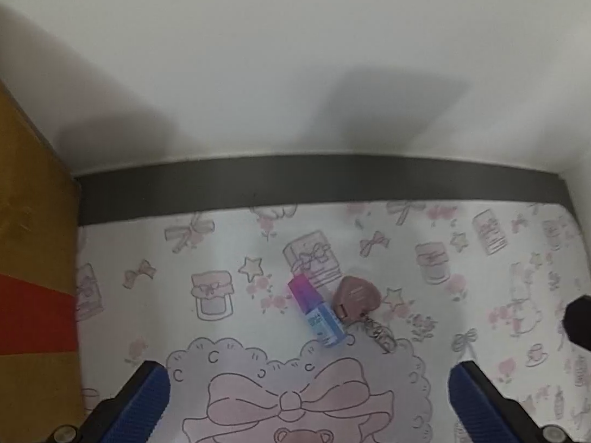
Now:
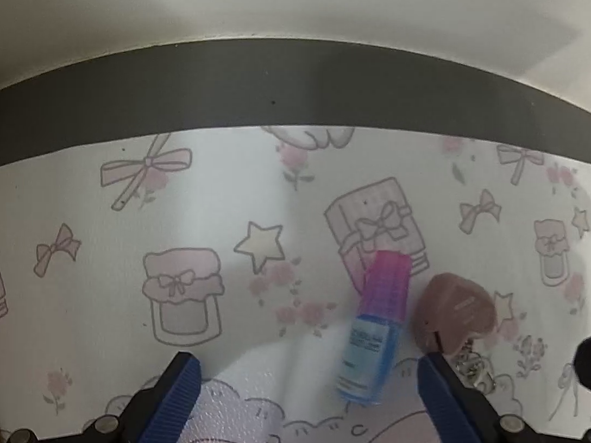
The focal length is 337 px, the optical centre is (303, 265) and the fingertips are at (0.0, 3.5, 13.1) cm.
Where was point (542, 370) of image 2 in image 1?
[435, 337]
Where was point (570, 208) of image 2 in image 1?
[449, 233]
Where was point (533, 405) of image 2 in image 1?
[433, 361]
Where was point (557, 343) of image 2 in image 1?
[444, 320]
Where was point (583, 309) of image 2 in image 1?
[466, 298]
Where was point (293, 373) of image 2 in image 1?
[270, 333]
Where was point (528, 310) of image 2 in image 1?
[415, 298]
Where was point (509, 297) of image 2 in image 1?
[399, 291]
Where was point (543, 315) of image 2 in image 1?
[429, 302]
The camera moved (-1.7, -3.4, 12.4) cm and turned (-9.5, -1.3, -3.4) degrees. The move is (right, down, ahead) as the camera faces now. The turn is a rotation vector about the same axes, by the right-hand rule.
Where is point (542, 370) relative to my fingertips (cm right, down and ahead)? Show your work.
In image 1: (435, 337)
Lens distortion: too large to triangulate
Depth ≈ 13.8 cm
Right of the camera ≈ 12.6 cm
Down from the camera ≈ 5.5 cm
From the fingertips = (right, down, depth) - fingertips = (12.6, 5.5, 13.8) - (0.0, 3.5, 13.1) = (12.6, 2.0, 0.7) cm
Between the fingers? no
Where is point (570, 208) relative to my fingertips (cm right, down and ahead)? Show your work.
In image 1: (449, 233)
Lens distortion: too large to triangulate
Depth ≈ 14.7 cm
Right of the camera ≈ 15.4 cm
Down from the camera ≈ -3.3 cm
From the fingertips = (right, down, depth) - fingertips = (15.4, -3.3, 14.7) - (0.0, 3.5, 13.1) = (15.4, -6.8, 1.6) cm
Between the fingers? no
